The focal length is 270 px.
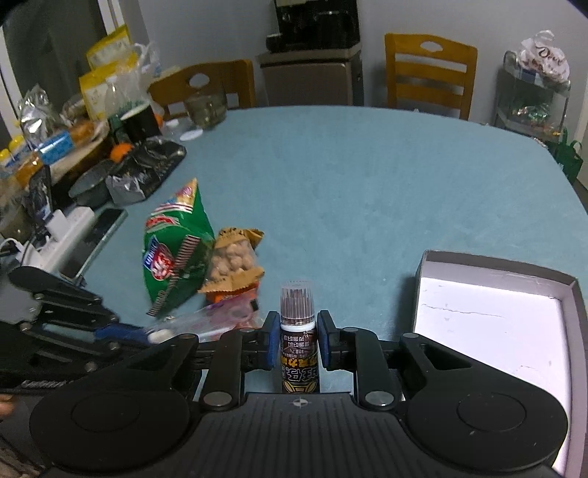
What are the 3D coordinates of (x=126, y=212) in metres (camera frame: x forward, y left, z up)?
(0.398, 0.305, 0.068)

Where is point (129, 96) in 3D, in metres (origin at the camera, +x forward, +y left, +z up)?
(0.530, 0.462, 0.415)

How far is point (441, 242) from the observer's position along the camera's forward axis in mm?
274

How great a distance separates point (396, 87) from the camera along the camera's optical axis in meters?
1.013

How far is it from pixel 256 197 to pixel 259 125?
269 mm

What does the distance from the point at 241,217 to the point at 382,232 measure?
17.7 centimetres

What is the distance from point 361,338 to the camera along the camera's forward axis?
93 mm

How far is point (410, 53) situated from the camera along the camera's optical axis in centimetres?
87.5

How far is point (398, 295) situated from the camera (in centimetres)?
24.2

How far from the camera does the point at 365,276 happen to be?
0.261 m

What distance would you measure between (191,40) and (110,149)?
115.5 centimetres

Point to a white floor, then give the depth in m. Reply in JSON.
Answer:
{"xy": [495, 331], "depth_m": 0.192}

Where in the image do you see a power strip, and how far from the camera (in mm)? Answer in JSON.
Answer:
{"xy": [70, 228], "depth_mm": 364}

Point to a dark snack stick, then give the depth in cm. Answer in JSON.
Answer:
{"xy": [297, 324], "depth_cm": 13.0}

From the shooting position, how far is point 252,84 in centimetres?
61.8

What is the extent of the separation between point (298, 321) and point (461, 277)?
0.595 feet

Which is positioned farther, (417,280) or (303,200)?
(303,200)

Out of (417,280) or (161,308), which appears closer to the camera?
(417,280)

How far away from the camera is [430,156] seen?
38.6 centimetres

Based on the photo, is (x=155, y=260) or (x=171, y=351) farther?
(x=155, y=260)
